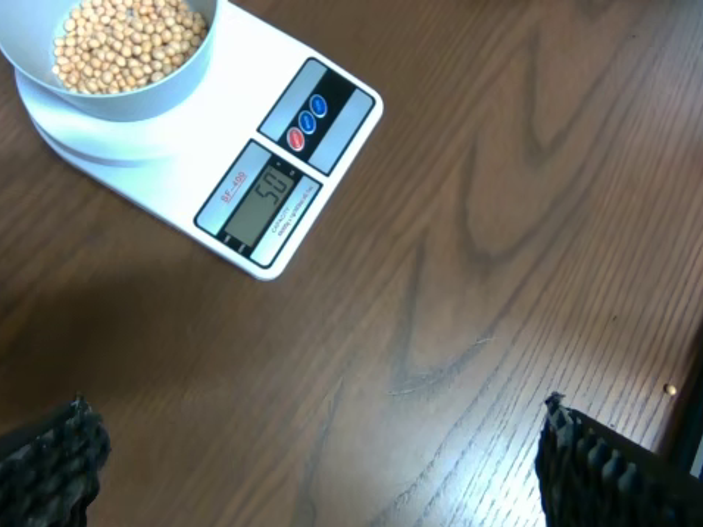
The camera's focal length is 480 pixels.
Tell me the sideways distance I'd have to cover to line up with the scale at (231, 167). 59 millimetres to the left.
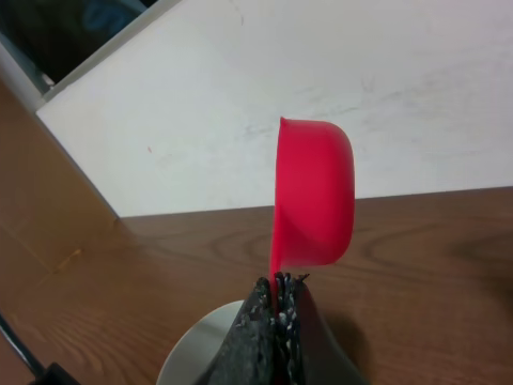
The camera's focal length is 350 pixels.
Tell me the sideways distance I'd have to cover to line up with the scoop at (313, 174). 12 millimetres to the right.
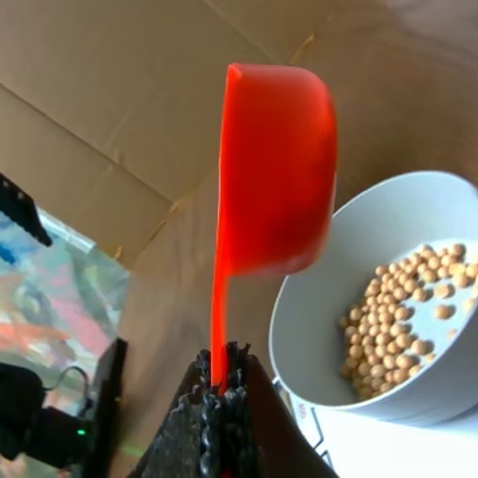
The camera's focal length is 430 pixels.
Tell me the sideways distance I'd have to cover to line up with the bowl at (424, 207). 103 millimetres to the right.
